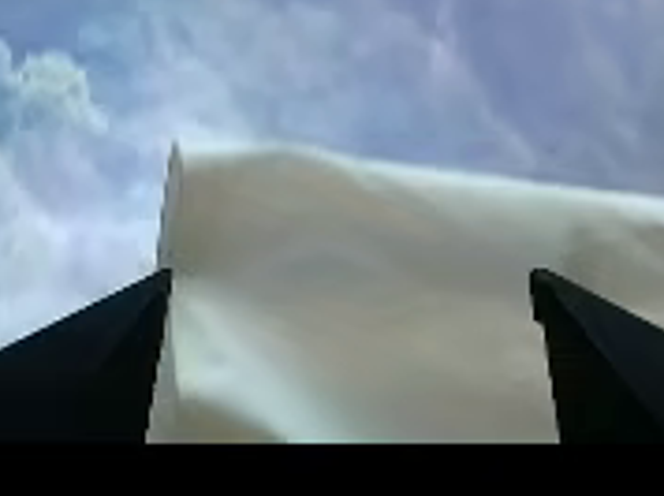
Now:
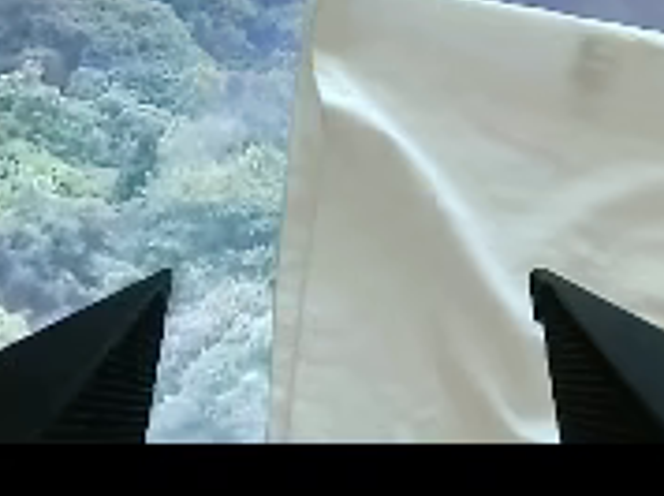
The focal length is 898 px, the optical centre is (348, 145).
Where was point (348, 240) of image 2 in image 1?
out of view
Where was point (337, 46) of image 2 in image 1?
[213, 262]
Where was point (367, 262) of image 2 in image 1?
out of view
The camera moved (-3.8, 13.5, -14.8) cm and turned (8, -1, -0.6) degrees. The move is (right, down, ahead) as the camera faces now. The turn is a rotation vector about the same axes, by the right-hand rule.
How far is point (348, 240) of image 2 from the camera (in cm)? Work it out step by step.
In image 1: out of view, so can't triangulate
Estimated depth ~ 42.4 cm
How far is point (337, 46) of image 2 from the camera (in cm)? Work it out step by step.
In image 1: (213, 262)
Lens distortion: small
With the camera's turn undone = (213, 262) rotated by (-8, 1, 0.6) degrees = (223, 391)
Disparity in y = 391 - 46 = 345 px
Pixels from centre = 391 - 145 = 246 px
Depth = (focal length * move down - pixels from centre * move ahead) / disparity = (898 * 13.5 - 246 * (-14.8)) / 345 = (12123 - (-3640.8)) / 345 = 15763.8 / 345 = 45.7 cm
